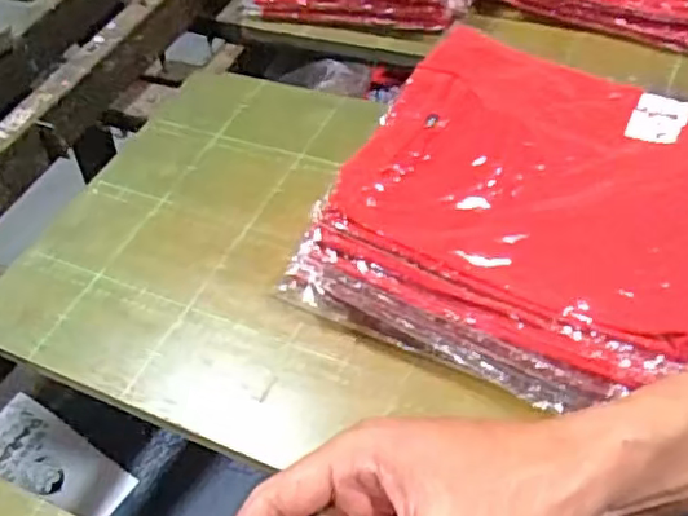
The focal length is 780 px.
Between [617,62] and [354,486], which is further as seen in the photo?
[617,62]

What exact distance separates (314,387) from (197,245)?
192mm

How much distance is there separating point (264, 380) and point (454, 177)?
0.712ft

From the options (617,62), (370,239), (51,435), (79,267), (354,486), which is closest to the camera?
(354,486)

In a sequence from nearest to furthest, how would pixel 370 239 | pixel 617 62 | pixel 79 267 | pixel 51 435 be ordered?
pixel 370 239 < pixel 79 267 < pixel 617 62 < pixel 51 435

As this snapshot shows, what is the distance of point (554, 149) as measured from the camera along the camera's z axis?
0.62m

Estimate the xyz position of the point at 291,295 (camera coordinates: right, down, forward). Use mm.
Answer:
(-44, 32, 660)

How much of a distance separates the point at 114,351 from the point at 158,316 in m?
0.05

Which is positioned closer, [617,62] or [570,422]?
[570,422]

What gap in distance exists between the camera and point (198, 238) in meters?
0.72

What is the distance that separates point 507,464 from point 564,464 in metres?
0.02

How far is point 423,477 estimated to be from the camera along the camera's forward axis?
0.28 meters

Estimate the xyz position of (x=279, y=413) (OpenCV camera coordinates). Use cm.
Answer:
(-4.9, 11.8, 59.5)

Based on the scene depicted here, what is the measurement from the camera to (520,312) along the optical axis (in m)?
0.54

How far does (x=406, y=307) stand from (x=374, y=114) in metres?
0.31

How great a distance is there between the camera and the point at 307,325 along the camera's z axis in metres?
0.64

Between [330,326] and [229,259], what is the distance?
0.408ft

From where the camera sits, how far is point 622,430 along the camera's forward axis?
0.957 feet

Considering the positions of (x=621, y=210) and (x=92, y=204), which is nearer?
(x=621, y=210)

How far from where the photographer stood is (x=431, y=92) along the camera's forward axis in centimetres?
65.1

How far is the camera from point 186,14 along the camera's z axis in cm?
100.2

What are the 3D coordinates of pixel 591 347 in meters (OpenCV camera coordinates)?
(0.163, 0.059, 0.515)

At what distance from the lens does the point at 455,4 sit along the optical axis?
0.86 meters
